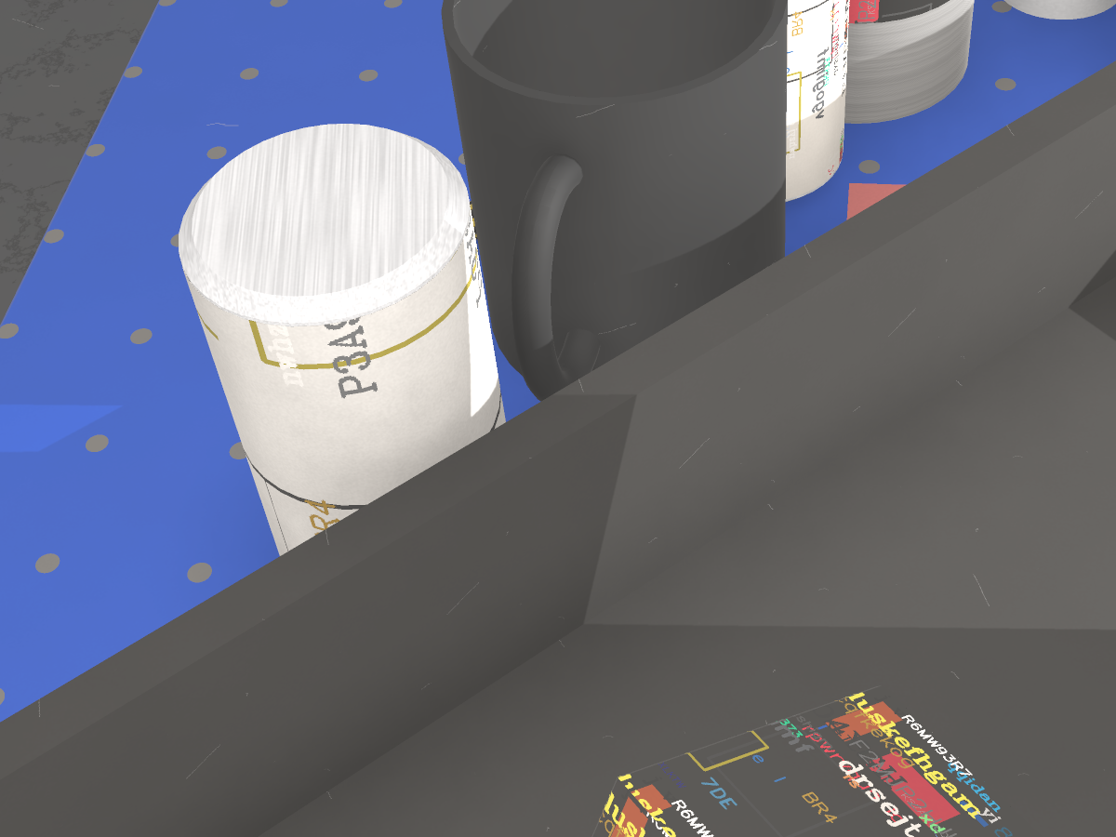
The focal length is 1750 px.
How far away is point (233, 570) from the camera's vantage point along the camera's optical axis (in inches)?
18.87

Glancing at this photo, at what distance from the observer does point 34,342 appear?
547mm

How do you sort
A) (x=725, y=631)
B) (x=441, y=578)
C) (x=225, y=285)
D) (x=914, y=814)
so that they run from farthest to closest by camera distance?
1. (x=725, y=631)
2. (x=441, y=578)
3. (x=225, y=285)
4. (x=914, y=814)

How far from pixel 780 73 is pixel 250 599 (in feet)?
0.635

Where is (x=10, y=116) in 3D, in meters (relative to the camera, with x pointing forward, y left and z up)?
(1.639, 0.513, 0.283)

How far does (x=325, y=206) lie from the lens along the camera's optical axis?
39.0cm

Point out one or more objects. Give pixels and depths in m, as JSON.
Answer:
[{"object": "can", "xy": [341, 316], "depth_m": 0.371}]

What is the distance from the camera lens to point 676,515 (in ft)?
1.476

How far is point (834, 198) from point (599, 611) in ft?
0.582

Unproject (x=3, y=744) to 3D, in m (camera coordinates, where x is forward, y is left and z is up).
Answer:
(0.358, 0.114, -0.067)

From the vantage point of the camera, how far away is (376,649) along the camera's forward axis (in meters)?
0.405

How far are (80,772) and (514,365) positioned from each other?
19.8cm

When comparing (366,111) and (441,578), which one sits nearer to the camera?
(441,578)

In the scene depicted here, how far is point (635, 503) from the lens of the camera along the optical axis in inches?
17.12

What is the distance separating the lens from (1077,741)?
0.418 meters

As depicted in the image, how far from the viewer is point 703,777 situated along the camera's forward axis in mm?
321

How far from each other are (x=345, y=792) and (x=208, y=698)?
0.062m
